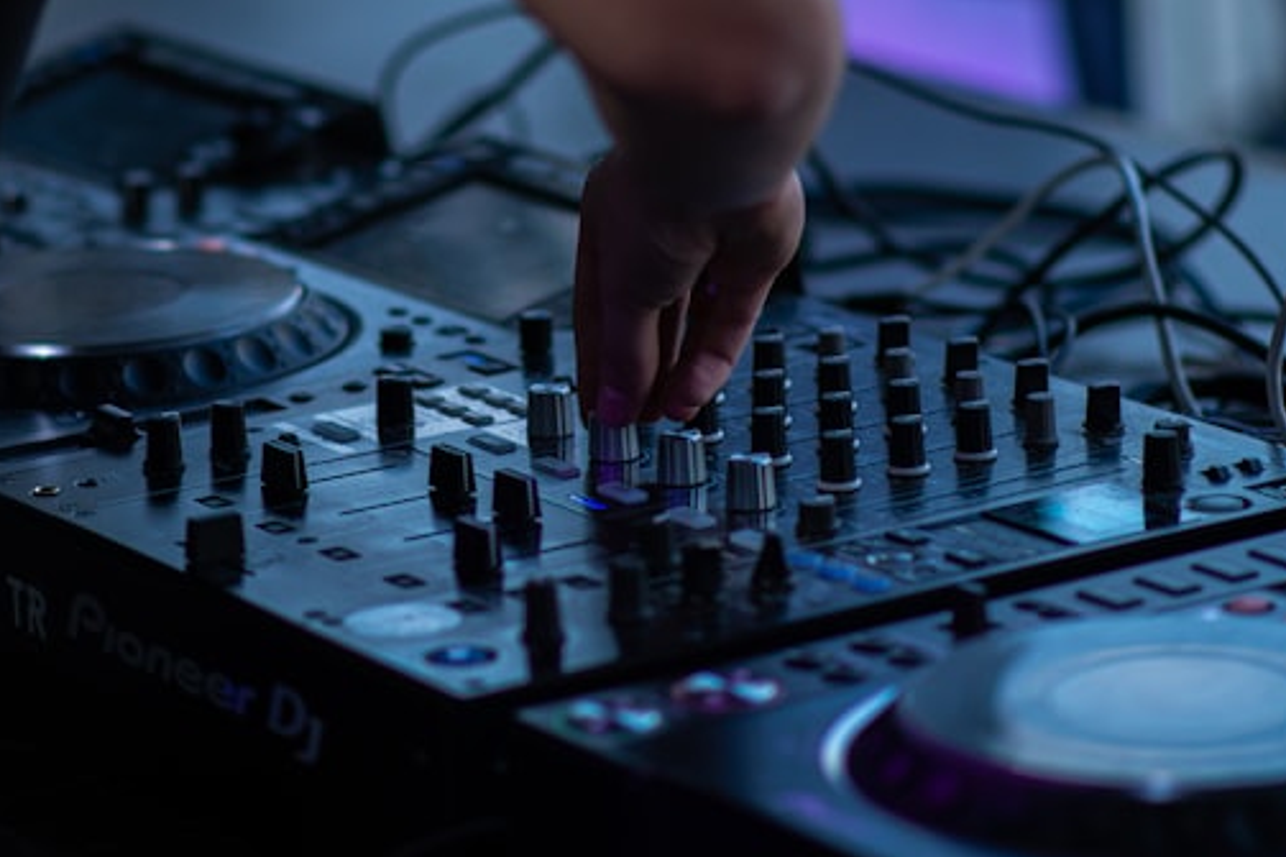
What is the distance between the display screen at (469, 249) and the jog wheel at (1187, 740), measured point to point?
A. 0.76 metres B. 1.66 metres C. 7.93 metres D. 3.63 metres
A
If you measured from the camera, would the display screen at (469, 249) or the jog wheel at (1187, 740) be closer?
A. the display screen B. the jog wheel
B
